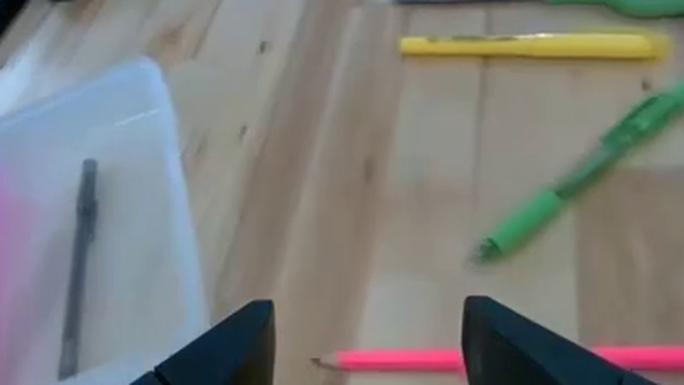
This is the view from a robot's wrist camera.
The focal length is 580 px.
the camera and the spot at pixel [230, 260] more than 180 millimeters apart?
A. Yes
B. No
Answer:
A
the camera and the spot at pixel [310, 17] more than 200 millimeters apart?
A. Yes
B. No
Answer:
A
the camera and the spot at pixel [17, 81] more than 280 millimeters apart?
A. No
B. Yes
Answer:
B
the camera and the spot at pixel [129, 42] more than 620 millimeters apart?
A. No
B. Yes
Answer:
A
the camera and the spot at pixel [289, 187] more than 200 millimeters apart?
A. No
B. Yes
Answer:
B
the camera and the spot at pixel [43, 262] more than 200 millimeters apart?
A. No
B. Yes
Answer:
B
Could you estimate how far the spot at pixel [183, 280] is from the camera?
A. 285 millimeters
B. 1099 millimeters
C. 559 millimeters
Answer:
A
